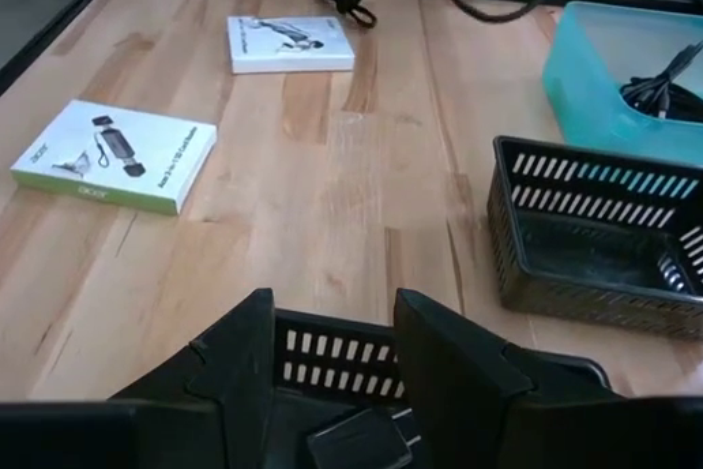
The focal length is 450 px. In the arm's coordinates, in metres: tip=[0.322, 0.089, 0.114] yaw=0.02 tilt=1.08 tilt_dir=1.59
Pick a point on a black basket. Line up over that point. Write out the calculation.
Black basket: pixel (616, 224)
Spot straight below the gripper: (325, 440)
Error right in the image ≈ 0.207 m
Error up in the image ≈ 0.152 m
Image right, in the arm's axes = (cos(yaw), sin(yaw)) = (cos(0.02), sin(0.02)) = (1.000, 0.020)
Image up, in the arm's axes = (-sin(yaw), cos(yaw)) = (-0.020, 1.000)
Move = error right * image right + error up * image up = 0.207 * (1.000, 0.020) + 0.152 * (-0.020, 1.000) = (0.204, 0.156) m
New position = tip + move = (0.322, 0.089) + (0.204, 0.156) = (0.526, 0.245) m
Length of the move = sqrt(0.204^2 + 0.156^2) = 0.257 m
Lined up before the move (within 0.02 m)? 0.257 >= 0.02, so no
